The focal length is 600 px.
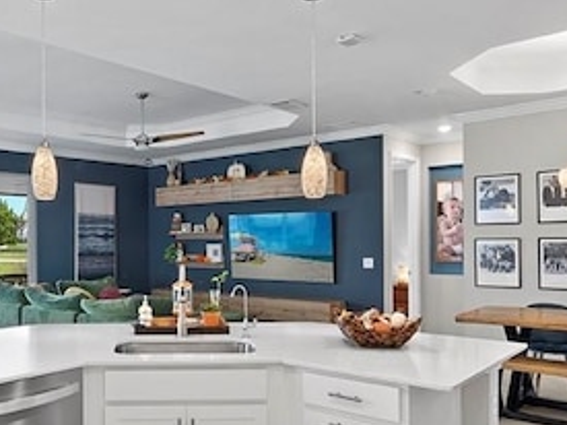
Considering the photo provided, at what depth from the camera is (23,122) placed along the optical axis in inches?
271

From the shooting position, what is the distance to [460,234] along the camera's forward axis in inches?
330

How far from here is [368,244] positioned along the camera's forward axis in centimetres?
756

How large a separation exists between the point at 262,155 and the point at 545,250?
359cm

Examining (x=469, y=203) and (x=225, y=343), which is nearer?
(x=225, y=343)

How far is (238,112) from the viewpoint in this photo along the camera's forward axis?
294 inches

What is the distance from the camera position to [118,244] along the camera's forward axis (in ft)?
29.2

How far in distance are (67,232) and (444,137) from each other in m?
5.17

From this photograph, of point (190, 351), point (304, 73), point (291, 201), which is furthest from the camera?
point (291, 201)

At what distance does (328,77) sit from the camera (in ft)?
16.9

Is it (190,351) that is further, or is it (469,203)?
(469,203)

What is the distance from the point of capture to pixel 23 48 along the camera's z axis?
178 inches

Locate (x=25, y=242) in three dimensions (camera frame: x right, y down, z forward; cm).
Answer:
(-350, 39, 766)

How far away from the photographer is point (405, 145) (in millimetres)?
8015

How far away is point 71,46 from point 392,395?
9.60 feet

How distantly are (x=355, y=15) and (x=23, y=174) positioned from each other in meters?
5.51

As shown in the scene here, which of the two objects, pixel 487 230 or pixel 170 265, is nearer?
pixel 487 230

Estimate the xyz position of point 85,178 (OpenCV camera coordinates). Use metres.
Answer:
(-2.91, -0.51, 8.51)

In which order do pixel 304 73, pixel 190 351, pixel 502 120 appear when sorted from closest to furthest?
pixel 190 351, pixel 304 73, pixel 502 120

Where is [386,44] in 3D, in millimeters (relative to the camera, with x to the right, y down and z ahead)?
(641, -1112, 4357)

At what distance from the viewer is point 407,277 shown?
8.52 meters

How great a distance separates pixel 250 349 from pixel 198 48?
7.30 ft

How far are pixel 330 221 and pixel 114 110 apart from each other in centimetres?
299
